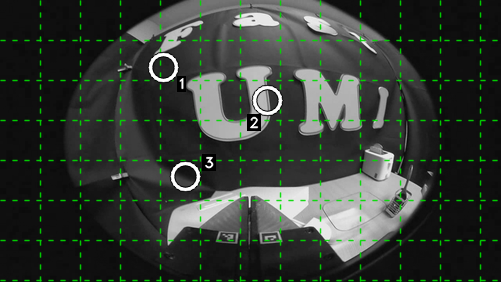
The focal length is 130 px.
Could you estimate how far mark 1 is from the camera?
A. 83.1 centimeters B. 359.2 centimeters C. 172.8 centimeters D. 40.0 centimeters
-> D
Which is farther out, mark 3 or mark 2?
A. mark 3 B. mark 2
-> A
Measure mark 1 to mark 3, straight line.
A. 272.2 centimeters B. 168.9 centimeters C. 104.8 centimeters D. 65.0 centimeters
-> D
